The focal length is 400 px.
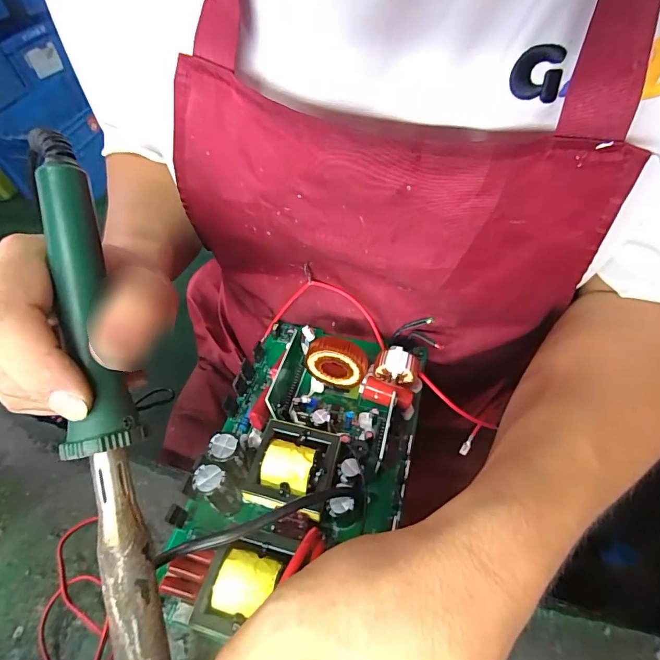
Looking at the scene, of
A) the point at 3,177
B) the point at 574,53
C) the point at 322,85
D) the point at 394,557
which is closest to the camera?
the point at 394,557

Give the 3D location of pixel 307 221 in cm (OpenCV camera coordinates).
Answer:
(-1.3, -6.1, 22.0)

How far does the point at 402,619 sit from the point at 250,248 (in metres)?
0.232

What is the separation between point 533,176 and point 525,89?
0.040 metres

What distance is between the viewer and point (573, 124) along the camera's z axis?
153 millimetres

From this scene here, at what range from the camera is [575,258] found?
217 mm

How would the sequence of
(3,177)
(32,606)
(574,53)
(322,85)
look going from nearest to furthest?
(574,53) → (322,85) → (32,606) → (3,177)

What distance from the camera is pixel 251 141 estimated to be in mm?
199

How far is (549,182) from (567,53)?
0.052m

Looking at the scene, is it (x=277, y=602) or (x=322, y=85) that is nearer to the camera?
(x=277, y=602)

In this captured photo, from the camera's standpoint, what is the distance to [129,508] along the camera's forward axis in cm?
16.8

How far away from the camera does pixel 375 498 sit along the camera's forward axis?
0.790ft

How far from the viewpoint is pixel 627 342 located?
21.6 cm

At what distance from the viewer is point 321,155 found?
179 mm

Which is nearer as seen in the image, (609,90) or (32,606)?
(609,90)

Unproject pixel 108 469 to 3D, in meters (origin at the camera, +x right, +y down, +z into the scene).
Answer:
(-0.093, 0.059, 0.167)

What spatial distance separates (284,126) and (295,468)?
0.575 ft

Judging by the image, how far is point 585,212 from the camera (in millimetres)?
185

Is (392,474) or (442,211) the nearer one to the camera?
(442,211)

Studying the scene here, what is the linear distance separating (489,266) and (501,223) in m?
0.034

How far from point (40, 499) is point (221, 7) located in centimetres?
30.5

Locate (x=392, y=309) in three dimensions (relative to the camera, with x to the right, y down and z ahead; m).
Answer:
(0.046, -0.015, 0.290)

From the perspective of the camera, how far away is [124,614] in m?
0.159
